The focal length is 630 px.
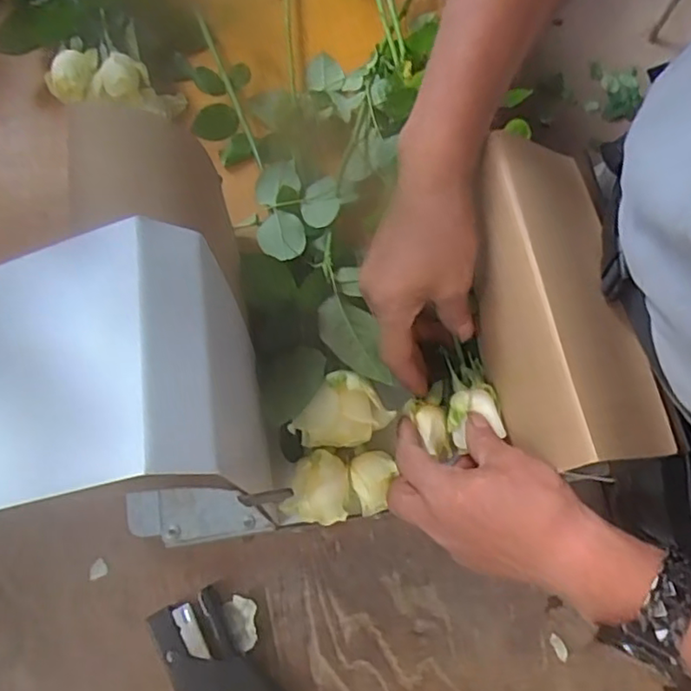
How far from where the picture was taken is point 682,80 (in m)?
0.35

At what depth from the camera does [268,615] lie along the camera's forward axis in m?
0.46

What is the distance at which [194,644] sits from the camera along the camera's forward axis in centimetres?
43.8

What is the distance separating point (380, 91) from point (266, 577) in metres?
0.42

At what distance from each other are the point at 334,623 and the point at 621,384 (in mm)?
264

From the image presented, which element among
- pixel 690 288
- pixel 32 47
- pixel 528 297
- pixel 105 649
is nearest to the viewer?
pixel 690 288

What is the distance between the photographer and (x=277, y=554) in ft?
1.56

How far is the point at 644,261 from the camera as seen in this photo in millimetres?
330

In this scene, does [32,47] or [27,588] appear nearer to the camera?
[27,588]

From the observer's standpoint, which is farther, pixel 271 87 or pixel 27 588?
pixel 271 87

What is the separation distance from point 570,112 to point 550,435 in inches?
52.20

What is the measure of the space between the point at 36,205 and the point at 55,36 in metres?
0.16

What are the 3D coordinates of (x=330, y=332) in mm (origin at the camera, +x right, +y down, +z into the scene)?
(-11, -10, 445)

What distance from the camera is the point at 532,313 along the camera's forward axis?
37.6 cm

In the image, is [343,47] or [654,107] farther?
[343,47]

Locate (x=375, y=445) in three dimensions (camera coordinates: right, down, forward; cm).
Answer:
(2.2, 7.3, 45.8)

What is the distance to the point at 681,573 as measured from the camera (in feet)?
1.00

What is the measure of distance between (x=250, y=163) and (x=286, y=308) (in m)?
0.19

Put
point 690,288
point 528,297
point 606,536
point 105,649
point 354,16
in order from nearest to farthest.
point 690,288
point 606,536
point 528,297
point 105,649
point 354,16

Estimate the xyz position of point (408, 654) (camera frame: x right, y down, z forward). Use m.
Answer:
(0.046, 0.224, 0.456)

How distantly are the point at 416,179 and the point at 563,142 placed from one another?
1.21m

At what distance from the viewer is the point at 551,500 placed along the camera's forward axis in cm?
34.9

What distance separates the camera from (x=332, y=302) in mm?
461
